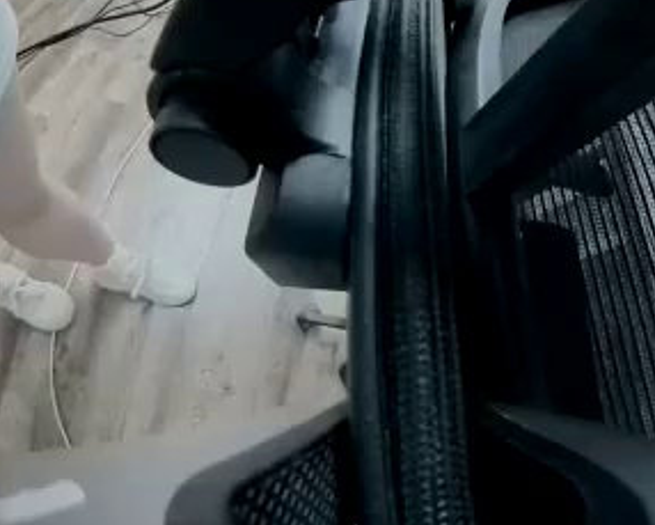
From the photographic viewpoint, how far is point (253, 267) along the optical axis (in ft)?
3.420

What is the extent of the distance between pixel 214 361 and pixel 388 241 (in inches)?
37.69

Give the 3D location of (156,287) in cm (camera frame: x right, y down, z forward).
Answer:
(-45.4, 7.0, 92.6)

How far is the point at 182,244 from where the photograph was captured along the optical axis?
997 millimetres

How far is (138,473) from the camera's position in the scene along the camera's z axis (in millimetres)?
816

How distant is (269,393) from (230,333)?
19.3 centimetres

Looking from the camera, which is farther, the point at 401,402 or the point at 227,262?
the point at 227,262

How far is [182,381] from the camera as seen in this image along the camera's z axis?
910mm

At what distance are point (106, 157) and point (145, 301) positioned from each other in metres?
0.443

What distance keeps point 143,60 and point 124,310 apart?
0.826m

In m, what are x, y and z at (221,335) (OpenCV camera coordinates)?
(-0.294, 0.200, 0.969)

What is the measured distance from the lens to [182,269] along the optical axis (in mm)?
977

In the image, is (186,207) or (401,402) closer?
(401,402)

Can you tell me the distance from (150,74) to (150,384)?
95.8 centimetres

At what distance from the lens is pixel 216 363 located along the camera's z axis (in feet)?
3.107

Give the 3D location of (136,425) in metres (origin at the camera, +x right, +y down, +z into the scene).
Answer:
(-0.500, 0.411, 0.848)

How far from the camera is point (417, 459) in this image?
0.073 m

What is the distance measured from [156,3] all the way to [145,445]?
1.486 metres

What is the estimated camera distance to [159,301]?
36.80 inches

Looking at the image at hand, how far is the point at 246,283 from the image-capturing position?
1024mm
